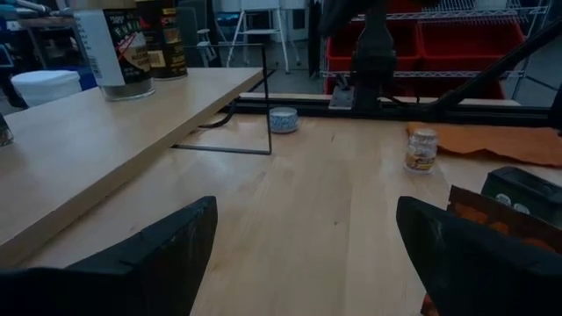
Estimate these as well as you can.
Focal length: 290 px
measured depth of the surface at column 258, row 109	27 inches
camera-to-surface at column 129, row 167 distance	7 inches
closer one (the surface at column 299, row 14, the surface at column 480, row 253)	the surface at column 480, row 253
